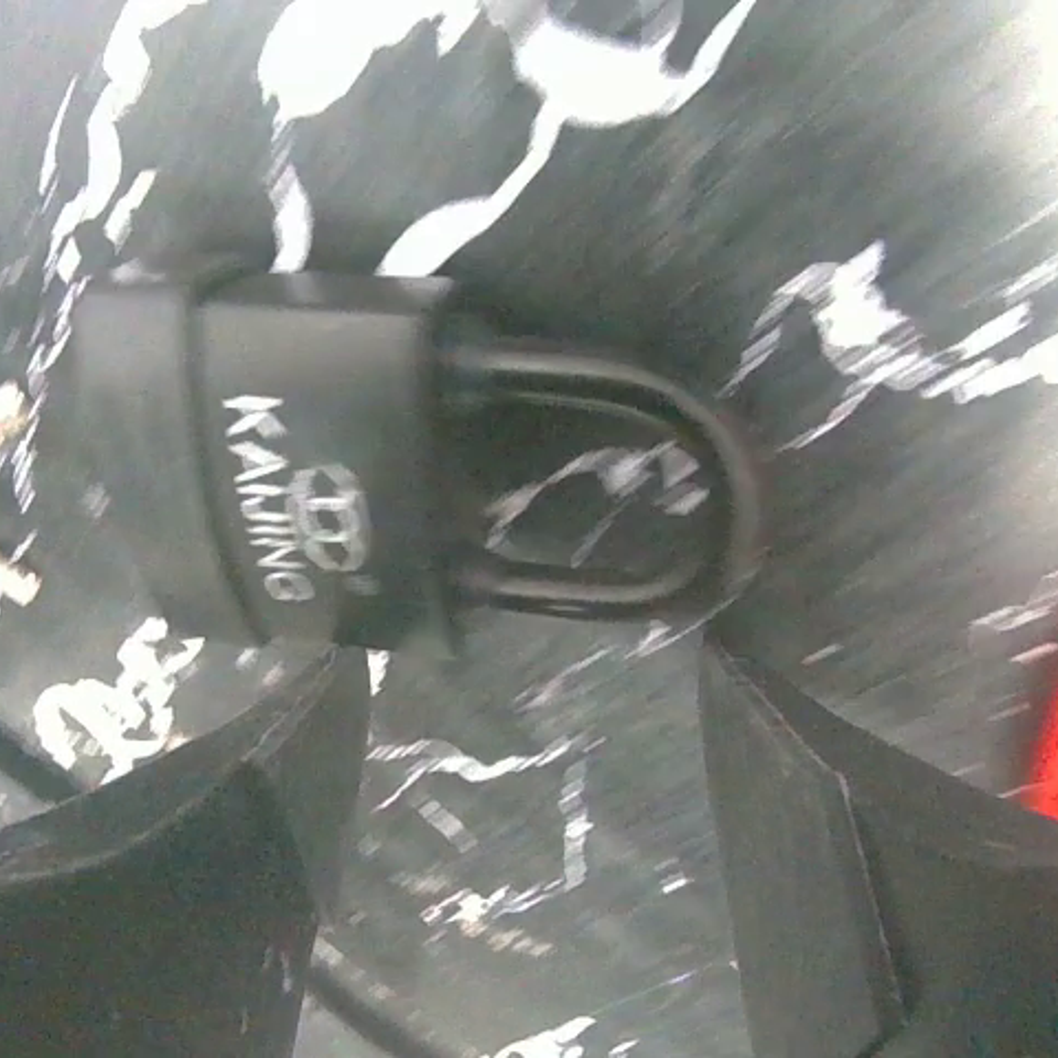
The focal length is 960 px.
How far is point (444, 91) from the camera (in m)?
0.117
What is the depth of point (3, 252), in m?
0.152
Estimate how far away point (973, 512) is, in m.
0.126
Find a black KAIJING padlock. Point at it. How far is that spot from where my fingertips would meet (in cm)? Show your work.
Where the fingertips would meet: at (495, 652), depth ~ 14.9 cm
Black KAIJING padlock: at (261, 384), depth ~ 12.0 cm
Ahead = object depth - fingertip depth = 12.0 - 14.9 = -2.9 cm
Right of the fingertips ~ -2.8 cm
Down from the fingertips ~ -3.7 cm
Total distance = sqrt(ahead**2 + right**2 + down**2) = sqrt((-2.9)**2 + (-2.8)**2 + (-3.7)**2) = 5.5 cm
